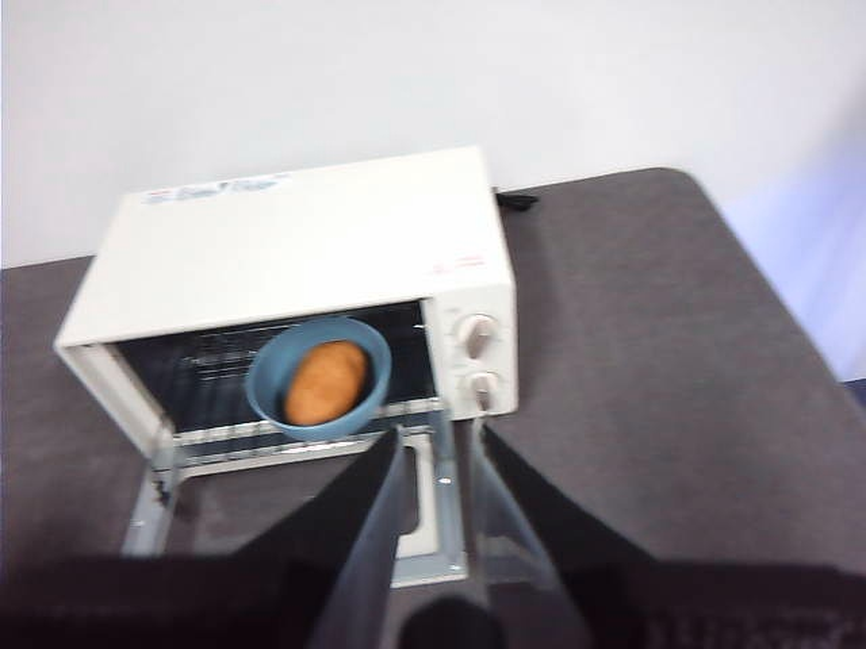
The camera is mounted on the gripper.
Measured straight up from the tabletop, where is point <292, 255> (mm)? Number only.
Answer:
201
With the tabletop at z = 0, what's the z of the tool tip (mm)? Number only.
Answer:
413
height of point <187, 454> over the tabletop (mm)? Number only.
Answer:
29
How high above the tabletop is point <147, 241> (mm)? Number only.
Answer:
201
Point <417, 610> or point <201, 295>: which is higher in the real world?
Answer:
point <201, 295>
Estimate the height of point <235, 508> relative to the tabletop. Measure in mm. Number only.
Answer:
0
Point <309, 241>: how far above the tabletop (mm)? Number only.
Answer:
201
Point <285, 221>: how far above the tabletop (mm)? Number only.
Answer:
201
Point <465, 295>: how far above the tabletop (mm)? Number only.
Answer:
195
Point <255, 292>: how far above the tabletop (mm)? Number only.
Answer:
200
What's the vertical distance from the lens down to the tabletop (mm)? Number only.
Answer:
527
